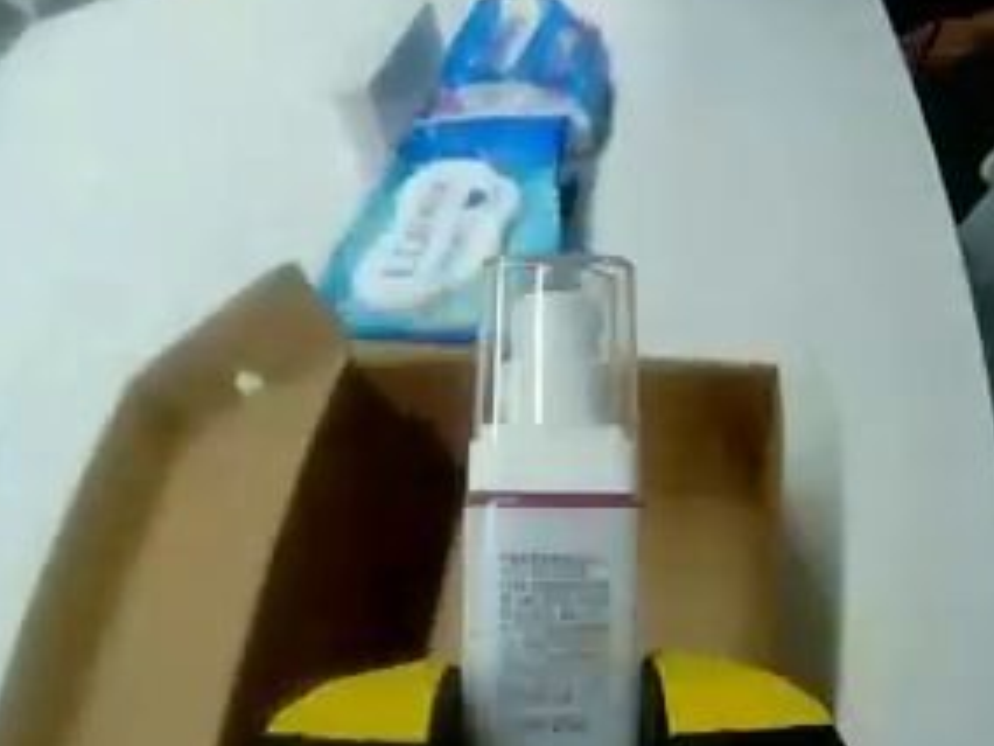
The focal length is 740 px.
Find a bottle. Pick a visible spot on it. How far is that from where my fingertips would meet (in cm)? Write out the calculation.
Where the fingertips would meet: at (536, 618), depth ≈ 12.4 cm
Bottle: at (551, 635), depth ≈ 10.2 cm
Forward = object depth - fingertip depth = 10.2 - 12.4 = -2.2 cm
Right of the fingertips ≈ 0.3 cm
Down from the fingertips ≈ -0.6 cm
Total distance = sqrt(forward^2 + right^2 + down^2) = sqrt((-2.2)^2 + 0.3^2 + (-0.6)^2) = 2.3 cm
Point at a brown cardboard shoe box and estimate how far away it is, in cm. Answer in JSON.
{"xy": [257, 541], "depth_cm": 22.6}
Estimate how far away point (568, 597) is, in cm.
10.4
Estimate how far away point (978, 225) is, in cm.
36.7
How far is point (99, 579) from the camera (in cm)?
29.0
